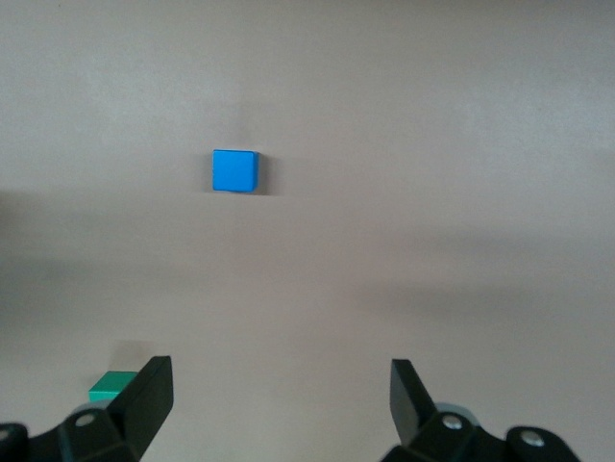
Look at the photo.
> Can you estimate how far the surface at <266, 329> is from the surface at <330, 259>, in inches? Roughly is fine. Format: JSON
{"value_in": 6}
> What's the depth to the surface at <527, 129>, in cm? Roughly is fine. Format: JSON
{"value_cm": 48}
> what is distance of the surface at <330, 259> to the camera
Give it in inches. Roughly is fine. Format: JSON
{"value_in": 20}
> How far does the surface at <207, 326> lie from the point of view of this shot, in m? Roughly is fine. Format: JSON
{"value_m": 0.54}
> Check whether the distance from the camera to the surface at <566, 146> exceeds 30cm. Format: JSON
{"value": true}
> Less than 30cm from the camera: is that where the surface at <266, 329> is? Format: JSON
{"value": false}
